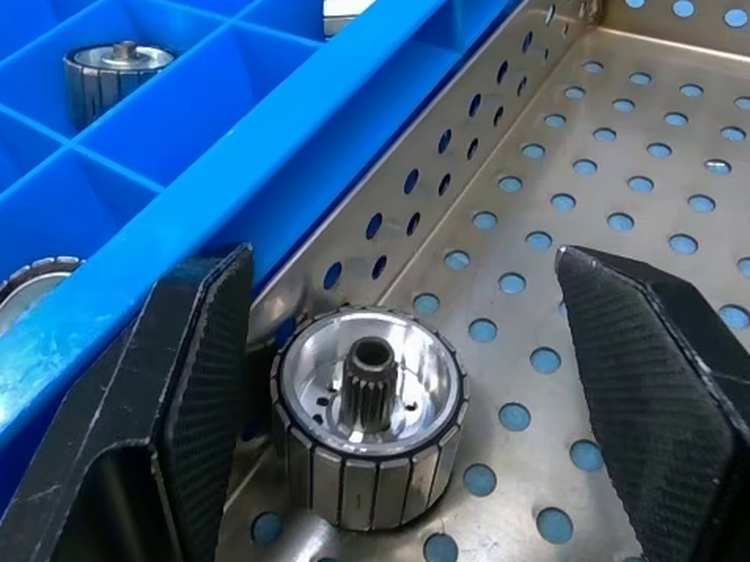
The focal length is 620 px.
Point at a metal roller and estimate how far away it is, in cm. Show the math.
Pixel: (368, 389)
Edges: (369, 309), (369, 529)
Span in pixels = 529 - 309 = 220 px
Physical span ~ 3.9 cm
Distance from the camera = focal length * physical span / span in pixels = 620 * 3.9 / 220 = 11.0 cm
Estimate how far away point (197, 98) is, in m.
0.164
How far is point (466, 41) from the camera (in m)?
0.148
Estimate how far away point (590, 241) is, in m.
0.152
